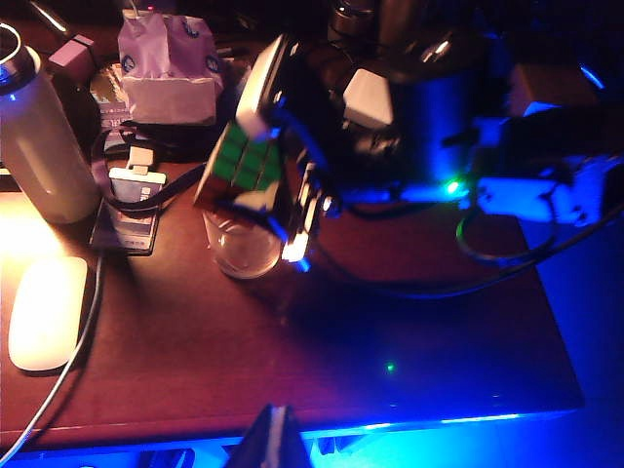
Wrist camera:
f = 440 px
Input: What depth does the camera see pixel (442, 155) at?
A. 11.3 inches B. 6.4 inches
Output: A
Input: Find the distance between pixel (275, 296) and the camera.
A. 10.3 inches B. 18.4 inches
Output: B
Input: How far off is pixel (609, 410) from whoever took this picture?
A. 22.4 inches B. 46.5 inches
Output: B
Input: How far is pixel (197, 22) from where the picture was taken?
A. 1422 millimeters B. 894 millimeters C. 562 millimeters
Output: C
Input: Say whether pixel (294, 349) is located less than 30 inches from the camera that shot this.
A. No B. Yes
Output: B
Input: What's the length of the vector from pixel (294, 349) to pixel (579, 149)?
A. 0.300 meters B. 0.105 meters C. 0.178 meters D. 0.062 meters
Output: A
